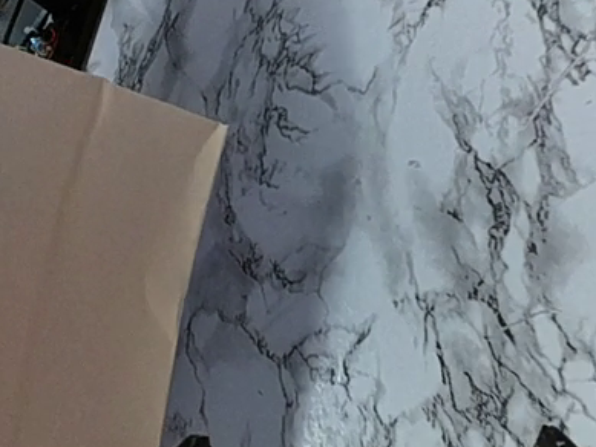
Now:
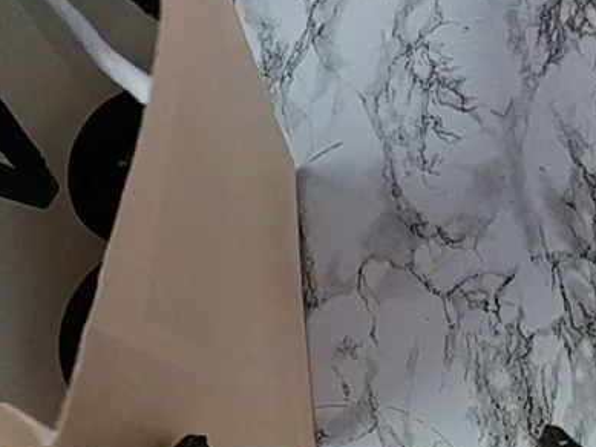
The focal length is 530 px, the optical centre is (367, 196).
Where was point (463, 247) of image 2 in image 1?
[304, 290]
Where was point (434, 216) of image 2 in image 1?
[270, 248]
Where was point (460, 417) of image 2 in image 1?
out of view
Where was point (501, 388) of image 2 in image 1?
out of view
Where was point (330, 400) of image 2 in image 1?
out of view
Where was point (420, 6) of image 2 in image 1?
out of view
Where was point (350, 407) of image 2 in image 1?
out of view
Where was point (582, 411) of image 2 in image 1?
out of view
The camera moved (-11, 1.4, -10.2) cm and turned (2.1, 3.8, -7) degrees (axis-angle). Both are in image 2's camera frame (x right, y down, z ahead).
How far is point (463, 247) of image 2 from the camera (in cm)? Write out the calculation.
In image 1: (304, 290)
Lens distortion: small
Without the rotation = (304, 290) rotated by (-2.1, -3.8, 7) degrees = (255, 301)
Shift in x = 255 - 463 = -208 px
Pixels from centre = 255 - 367 = -112 px
Depth = (focal length × move right - pixels from centre × move ahead) / shift = (530 × (-11) - (-112) × (-10.2)) / (-208) = (-5830 - 1142.4) / (-208) = -6972.4 / (-208) = 33.5 cm
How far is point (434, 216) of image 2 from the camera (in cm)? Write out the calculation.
In image 1: (270, 248)
Lens distortion: small
Without the rotation = (270, 248) rotated by (-2.1, -3.8, 7) degrees = (226, 254)
Shift in x = 226 - 434 = -208 px
Pixels from centre = 226 - 367 = -141 px
Depth = (focal length × move right - pixels from centre × move ahead) / shift = (530 × (-11) - (-141) × (-10.2)) / (-208) = (-5830 - 1438.2) / (-208) = -7268.2 / (-208) = 34.9 cm
